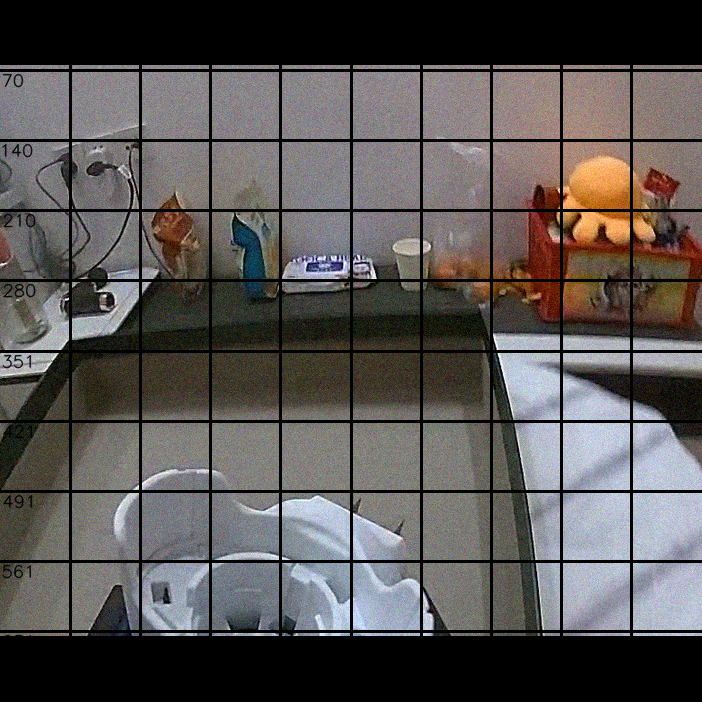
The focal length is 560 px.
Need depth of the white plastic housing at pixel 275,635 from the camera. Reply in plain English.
The z-distance from the camera to the white plastic housing at pixel 275,635 is 90 millimeters.
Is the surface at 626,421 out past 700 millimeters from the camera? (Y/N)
N.
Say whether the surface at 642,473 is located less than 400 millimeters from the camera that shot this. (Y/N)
Y.
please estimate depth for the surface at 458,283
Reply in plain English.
The image puts the surface at 458,283 at a depth of 1097 millimeters.
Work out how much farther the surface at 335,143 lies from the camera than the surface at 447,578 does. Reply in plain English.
The extra depth of the surface at 335,143 over the surface at 447,578 is 838 millimeters.
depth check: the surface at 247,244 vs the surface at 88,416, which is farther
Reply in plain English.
Between the surface at 247,244 and the surface at 88,416, the one lying at greater depth is the surface at 247,244.
